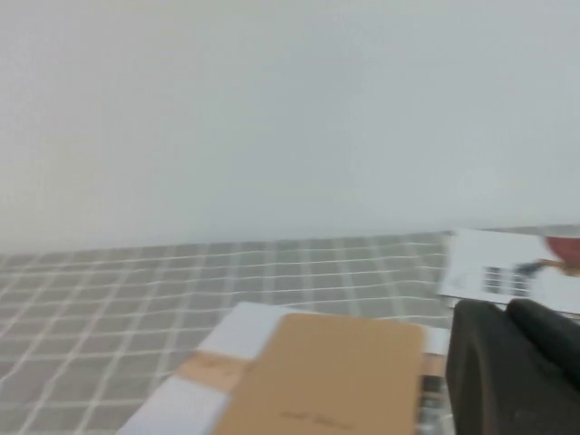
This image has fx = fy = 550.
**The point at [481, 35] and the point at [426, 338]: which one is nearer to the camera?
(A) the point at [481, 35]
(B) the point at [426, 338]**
B

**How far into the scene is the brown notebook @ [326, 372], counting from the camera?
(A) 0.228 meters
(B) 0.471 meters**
B

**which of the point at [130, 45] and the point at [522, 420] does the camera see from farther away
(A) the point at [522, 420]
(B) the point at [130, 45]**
B

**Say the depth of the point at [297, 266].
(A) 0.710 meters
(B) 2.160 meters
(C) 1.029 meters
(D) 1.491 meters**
A

